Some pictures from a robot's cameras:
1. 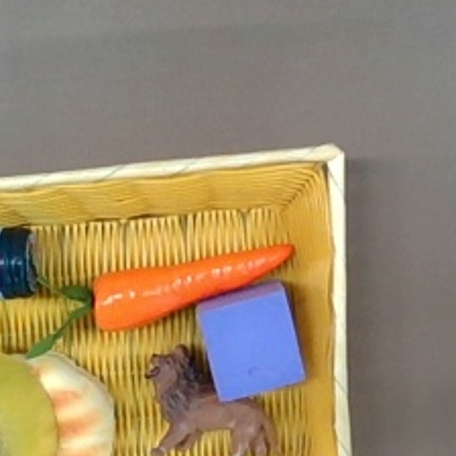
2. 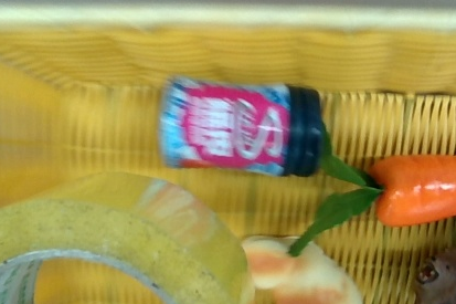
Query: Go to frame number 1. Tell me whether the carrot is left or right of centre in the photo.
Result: left
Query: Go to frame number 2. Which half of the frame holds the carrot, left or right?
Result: right
